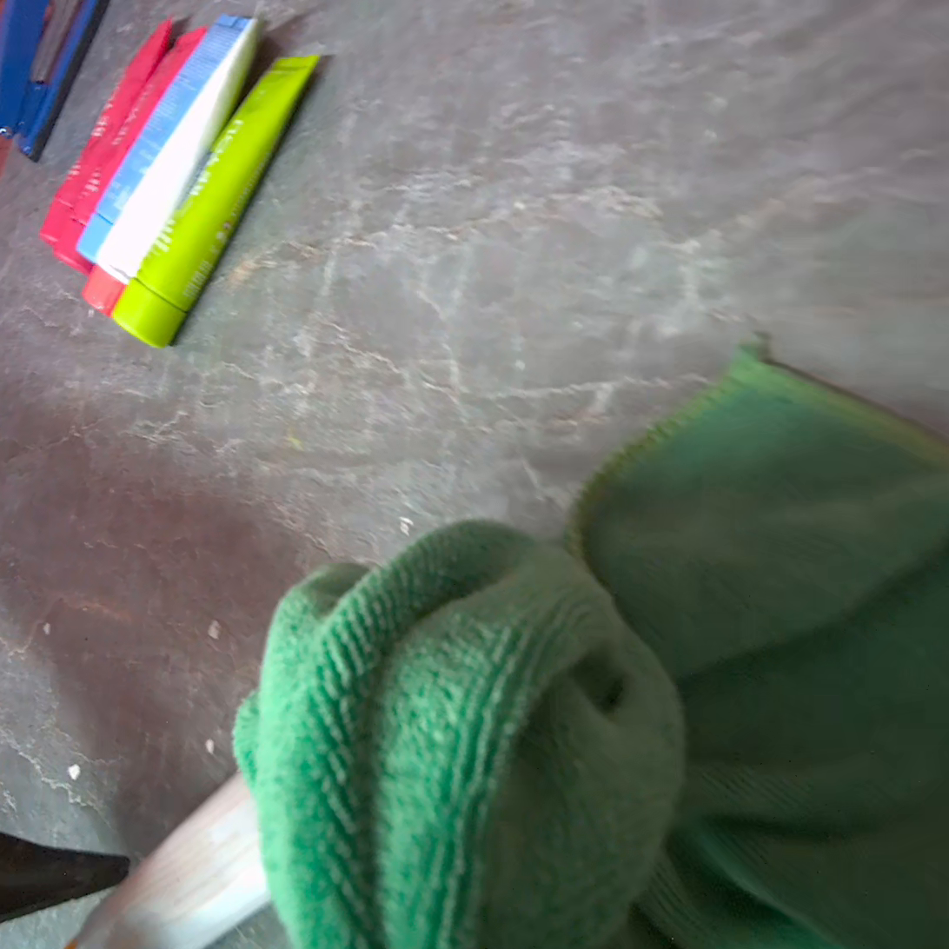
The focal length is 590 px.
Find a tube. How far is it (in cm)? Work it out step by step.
Pixel: (155, 306)
Opposite edges: (136, 335), (301, 57)
Size in the image = √((301 − 136)² + (335 − 57)²) = 323 px
True size ≈ 15.3 cm
Depth = focal length × true size ÷ size in the image = 590 × 15.3 ÷ 323 = 27.9 cm
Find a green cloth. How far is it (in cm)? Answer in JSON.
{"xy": [751, 660], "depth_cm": 13.7}
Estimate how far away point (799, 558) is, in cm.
13.5
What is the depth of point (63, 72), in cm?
46.3
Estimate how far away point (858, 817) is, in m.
0.120
